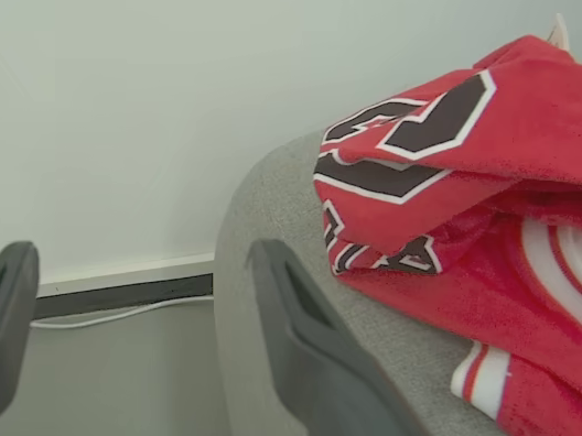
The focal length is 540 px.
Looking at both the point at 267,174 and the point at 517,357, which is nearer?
the point at 517,357

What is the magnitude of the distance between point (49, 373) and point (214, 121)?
331 mm

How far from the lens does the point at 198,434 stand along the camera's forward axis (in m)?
0.531

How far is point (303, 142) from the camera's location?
0.399 meters

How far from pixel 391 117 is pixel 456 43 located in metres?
0.337

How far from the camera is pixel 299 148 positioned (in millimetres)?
392

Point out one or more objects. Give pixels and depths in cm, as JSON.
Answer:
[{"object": "jersey", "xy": [532, 261], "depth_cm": 23.2}]

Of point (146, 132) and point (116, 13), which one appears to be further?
point (146, 132)

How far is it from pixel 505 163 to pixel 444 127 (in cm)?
2.3

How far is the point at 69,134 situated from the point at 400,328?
0.369 meters

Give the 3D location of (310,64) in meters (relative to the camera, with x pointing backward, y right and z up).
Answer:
(-0.522, 0.016, 0.141)

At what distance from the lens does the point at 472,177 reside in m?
0.203

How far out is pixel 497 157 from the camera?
0.633 feet

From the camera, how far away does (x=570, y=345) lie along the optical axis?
21.5 cm

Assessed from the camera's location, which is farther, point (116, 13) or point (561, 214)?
point (116, 13)

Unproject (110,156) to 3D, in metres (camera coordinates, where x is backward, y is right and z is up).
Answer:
(-0.523, -0.175, 0.062)

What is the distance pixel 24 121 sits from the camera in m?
0.472

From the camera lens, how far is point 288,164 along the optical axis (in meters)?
0.378
